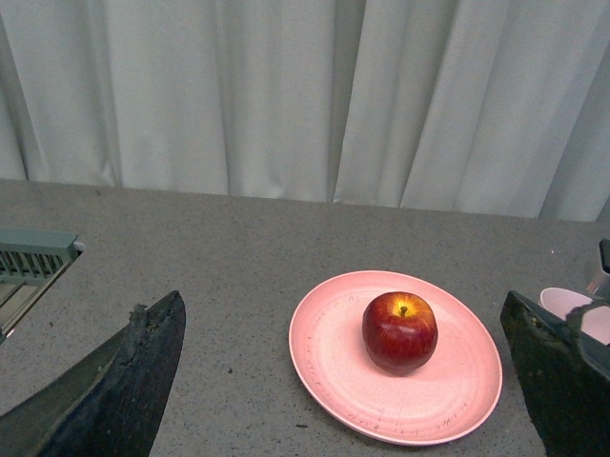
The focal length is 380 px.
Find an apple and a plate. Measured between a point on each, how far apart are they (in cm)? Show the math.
Apple: at (398, 323), depth ≈ 37.2 cm
Plate: at (433, 405), depth ≈ 37.6 cm
Offset in the image plane ≈ 9.0 cm
Depth offset = 37.6 − 37.2 = 0.4 cm
Total distance = √(offset in the image plane² + depth offset²) = √(9.0² + 0.4²) = 9.0 cm
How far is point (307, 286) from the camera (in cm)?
52.1
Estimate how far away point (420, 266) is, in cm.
57.6
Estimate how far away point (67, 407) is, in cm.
6.2
